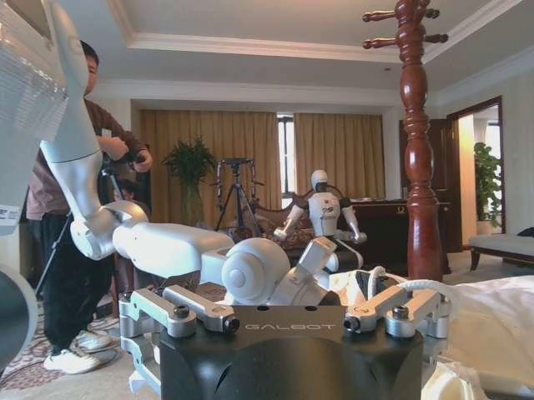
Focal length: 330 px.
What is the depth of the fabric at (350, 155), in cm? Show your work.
Physical size ≈ 151.9 cm
Endpoints: (296, 155), (382, 155)
Apparent size = 382 − 296 = 86 px
Distance = focal length × physical size / apparent size = 330 × 151.9 / 86 = 582.9 cm
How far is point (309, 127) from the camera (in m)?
5.444
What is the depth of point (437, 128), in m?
4.943
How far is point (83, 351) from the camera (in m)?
1.759
